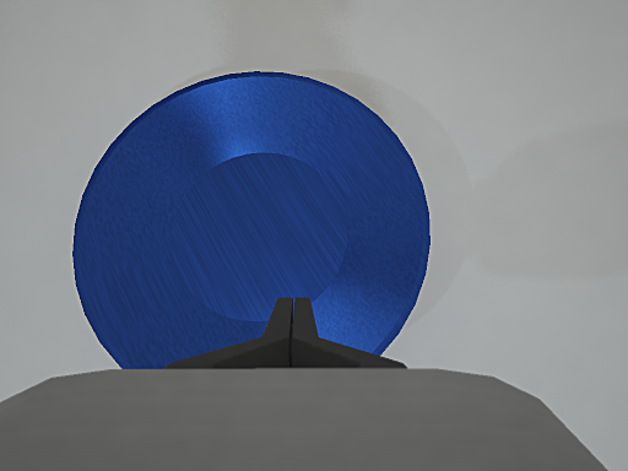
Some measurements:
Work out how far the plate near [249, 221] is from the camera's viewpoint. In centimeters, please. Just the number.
15.8
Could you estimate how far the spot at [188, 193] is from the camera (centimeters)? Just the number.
16.2
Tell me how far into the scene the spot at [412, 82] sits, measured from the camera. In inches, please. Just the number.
7.2
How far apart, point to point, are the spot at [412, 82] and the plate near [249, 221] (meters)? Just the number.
0.121
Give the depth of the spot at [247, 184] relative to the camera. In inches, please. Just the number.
6.4
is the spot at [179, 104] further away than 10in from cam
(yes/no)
No.
